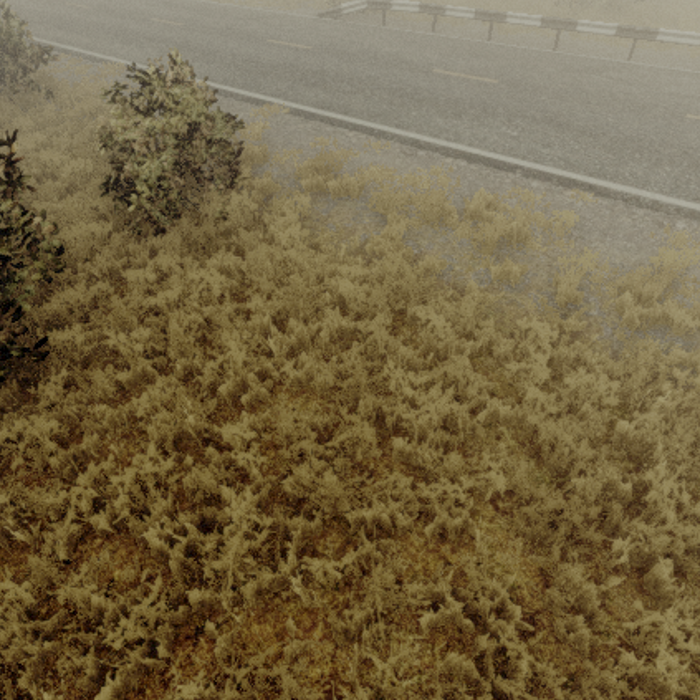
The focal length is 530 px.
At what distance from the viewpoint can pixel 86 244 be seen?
305 inches

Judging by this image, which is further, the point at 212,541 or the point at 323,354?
the point at 323,354

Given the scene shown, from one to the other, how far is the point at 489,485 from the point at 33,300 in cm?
633

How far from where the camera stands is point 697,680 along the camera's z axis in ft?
14.0

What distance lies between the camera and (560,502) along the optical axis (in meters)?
4.81

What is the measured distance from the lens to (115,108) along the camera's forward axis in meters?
7.60

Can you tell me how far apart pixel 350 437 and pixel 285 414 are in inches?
28.6

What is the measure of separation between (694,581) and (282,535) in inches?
143

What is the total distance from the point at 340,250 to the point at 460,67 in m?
8.46

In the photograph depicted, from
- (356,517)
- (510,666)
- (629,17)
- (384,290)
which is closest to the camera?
(510,666)

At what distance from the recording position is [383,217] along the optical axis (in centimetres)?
894

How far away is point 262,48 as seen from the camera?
49.9 feet

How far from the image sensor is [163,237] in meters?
8.07

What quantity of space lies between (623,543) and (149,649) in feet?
13.5

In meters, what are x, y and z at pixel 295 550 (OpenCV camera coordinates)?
(-0.52, 1.79, 4.95)

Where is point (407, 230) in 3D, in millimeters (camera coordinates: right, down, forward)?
(919, -1981, 8652)

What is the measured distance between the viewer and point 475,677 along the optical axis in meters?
4.34

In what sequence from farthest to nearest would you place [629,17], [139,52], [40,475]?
1. [629,17]
2. [139,52]
3. [40,475]

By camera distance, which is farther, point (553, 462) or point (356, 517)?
point (553, 462)

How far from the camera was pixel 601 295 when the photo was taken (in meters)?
7.52

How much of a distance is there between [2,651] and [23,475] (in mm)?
1748

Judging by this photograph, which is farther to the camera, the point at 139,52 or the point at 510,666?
the point at 139,52

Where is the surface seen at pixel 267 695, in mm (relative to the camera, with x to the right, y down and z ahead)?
(-668, 2666, 4331)
